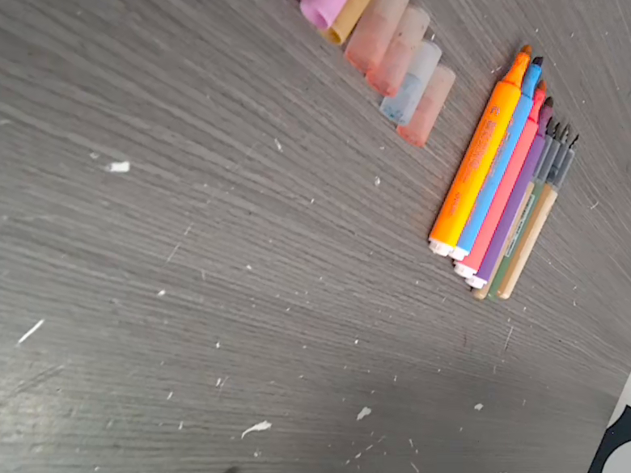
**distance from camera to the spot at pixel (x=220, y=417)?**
25.3 centimetres.

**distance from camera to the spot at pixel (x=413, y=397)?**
34.7 centimetres.

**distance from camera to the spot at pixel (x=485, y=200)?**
31.1 centimetres.

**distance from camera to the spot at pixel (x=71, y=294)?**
19.9 centimetres.

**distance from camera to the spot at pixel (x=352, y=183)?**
26.2 centimetres.

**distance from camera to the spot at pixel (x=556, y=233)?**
41.1 centimetres.

